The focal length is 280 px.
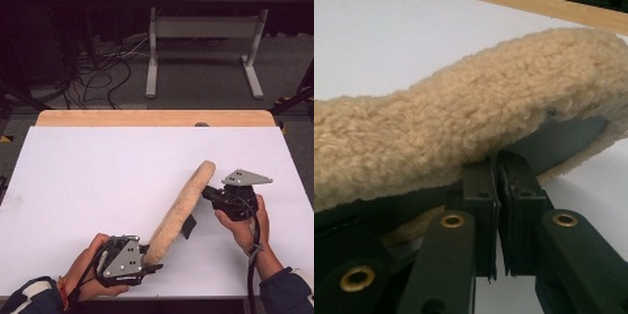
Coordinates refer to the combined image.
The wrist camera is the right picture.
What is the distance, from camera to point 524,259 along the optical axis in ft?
0.261

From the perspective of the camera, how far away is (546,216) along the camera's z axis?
7.2cm

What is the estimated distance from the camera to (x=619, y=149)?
0.715ft

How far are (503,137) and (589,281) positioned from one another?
5.1 cm

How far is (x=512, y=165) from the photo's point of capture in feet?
0.310

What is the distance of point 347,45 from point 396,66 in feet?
0.273

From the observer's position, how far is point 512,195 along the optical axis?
7.9cm

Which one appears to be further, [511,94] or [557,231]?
[511,94]

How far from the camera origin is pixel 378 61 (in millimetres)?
310

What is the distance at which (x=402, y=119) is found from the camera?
0.286 ft

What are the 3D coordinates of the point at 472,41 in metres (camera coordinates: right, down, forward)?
(0.002, -0.134, 0.328)

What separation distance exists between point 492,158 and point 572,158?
0.276ft

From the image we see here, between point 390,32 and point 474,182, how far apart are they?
32.6cm

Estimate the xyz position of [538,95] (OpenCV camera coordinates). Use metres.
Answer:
(0.020, -0.018, 0.086)

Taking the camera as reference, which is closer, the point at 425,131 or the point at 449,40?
the point at 425,131

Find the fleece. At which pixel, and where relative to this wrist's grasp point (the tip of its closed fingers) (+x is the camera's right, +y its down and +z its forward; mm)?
[420, 137], offset (-23, -14, -24)

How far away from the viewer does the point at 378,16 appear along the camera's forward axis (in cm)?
37.7

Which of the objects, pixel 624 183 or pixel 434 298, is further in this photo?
pixel 624 183
